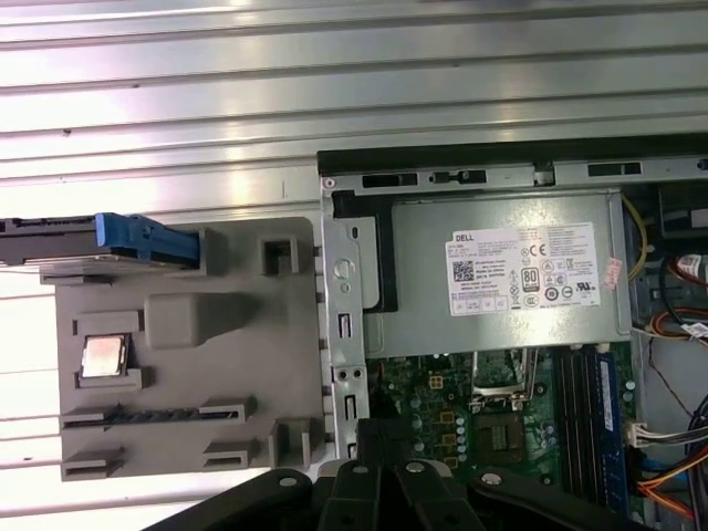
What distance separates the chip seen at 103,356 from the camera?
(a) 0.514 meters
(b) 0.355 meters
b
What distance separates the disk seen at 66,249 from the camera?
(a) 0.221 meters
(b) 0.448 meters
a
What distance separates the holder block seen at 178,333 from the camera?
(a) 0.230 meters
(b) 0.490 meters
a
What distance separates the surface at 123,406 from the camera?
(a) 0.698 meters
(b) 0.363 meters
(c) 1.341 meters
b
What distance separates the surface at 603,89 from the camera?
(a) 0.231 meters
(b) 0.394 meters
b
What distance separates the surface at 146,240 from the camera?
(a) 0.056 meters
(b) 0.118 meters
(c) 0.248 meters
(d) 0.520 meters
c
